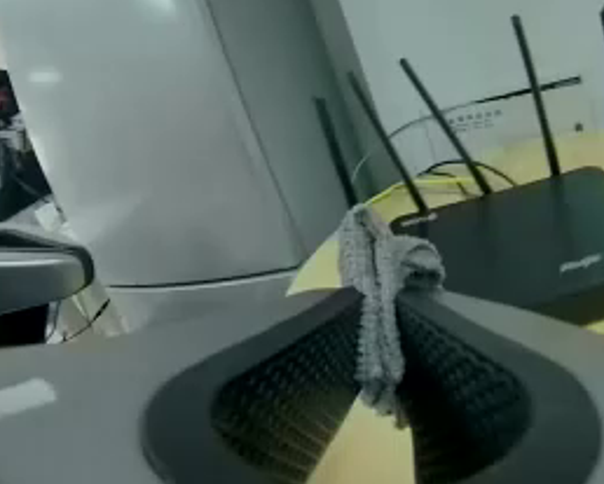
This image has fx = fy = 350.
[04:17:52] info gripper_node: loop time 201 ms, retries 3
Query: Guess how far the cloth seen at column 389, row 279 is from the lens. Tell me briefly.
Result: Close to 11cm.
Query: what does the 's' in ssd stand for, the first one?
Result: solid
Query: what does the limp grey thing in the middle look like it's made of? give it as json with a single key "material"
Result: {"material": "fabric"}
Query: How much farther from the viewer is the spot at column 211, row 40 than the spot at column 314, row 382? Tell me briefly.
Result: 33cm more distance.
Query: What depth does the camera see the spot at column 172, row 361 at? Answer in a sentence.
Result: I'd say 8cm.
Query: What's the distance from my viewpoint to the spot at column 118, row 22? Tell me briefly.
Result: Roughly 45cm.
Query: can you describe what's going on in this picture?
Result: a close-up, tilted view shows two dark textured gripper pads with a limp grey knitted or woven piece of fabric between their tips. behind it there's a black device with several upright antennas on a yellowish surface, along with some thin cables. a big smooth grey shape fills much of the upper left.
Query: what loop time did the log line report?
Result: the loop time was 201 ms.
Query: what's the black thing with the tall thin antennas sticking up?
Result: a wifi router
